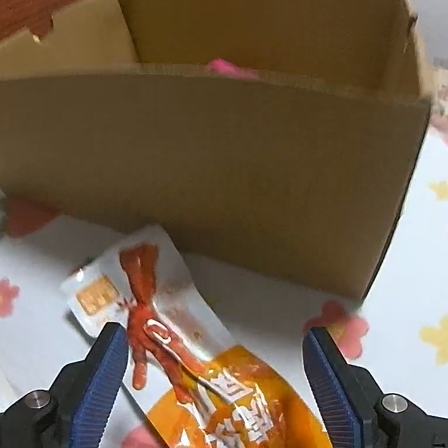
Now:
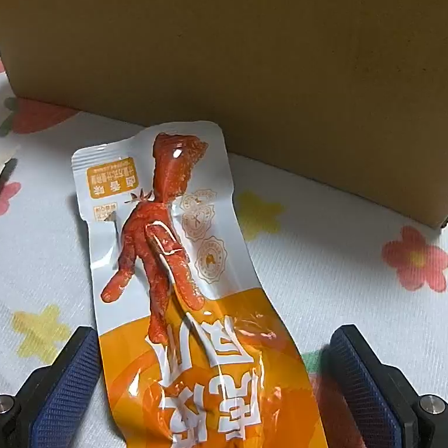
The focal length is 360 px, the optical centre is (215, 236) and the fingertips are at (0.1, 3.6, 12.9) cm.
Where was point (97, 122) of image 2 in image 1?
[75, 225]
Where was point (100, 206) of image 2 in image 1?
[98, 320]
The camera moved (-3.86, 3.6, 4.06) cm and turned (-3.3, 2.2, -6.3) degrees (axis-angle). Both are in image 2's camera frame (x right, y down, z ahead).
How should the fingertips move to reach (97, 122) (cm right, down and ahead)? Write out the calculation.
In image 1: (75, 225)
Lens distortion: too large to triangulate
Estimated depth ~ 20.6 cm
Right of the camera ~ -7.3 cm
Down from the camera ~ -7.1 cm
Offset = (right, down, depth) - fingertips = (-7.3, -7.1, 20.6) - (0.1, 3.6, 12.9) = (-7.4, -10.7, 7.7) cm
If I closed now, would that point be between the fingertips? no
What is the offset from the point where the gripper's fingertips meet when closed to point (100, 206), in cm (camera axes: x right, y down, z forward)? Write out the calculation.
In image 1: (98, 320)
Lens distortion: too large to triangulate
Estimated depth ~ 14.5 cm
Right of the camera ~ -4.8 cm
Down from the camera ~ -1.3 cm
Offset = (right, down, depth) - fingertips = (-4.8, -1.3, 14.5) - (0.1, 3.6, 12.9) = (-4.9, -4.9, 1.6) cm
If I closed now, would that point be between the fingertips? no
